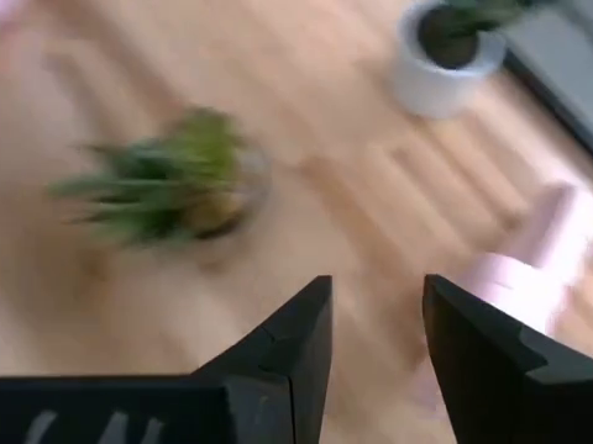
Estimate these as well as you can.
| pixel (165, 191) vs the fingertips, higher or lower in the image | higher |
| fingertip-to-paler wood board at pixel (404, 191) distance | 315 millimetres |
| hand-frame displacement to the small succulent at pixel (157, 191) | left: 141 millimetres, down: 22 millimetres, forward: 172 millimetres |
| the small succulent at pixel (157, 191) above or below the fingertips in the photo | above |
